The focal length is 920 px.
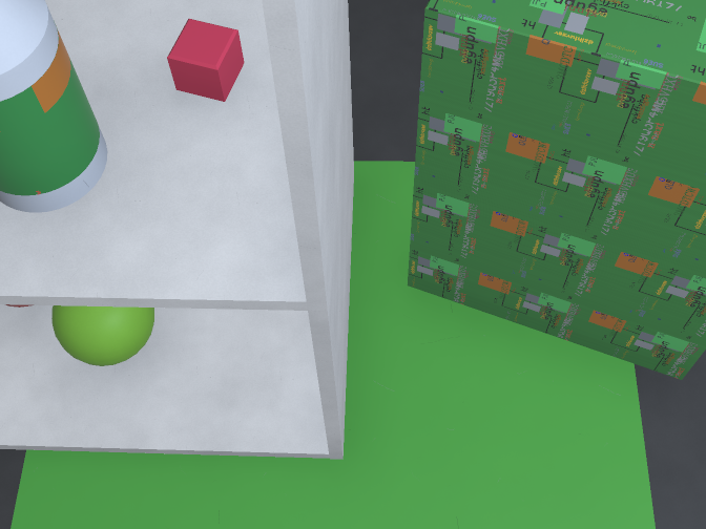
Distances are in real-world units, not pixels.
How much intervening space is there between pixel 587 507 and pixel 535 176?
0.757ft

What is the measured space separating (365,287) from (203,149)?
25.2 cm

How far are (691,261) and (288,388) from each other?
0.275 meters

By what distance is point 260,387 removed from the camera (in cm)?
63.6

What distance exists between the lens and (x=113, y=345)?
60.5 cm

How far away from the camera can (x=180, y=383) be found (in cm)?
63.9

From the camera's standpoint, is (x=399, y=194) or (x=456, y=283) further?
(x=399, y=194)

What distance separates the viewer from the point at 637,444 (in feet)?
2.035

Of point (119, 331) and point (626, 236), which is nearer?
point (626, 236)

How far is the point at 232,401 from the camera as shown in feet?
2.071

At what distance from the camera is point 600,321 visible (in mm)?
616

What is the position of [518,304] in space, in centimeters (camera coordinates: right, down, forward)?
(11.4, 2.8, 64.0)

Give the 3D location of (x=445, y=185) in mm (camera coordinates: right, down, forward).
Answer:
(55, -47, 551)

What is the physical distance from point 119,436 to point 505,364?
0.887 ft

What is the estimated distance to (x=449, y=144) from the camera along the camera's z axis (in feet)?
1.693

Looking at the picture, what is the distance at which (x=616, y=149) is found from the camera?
0.466 metres

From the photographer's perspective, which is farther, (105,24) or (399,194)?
(399,194)
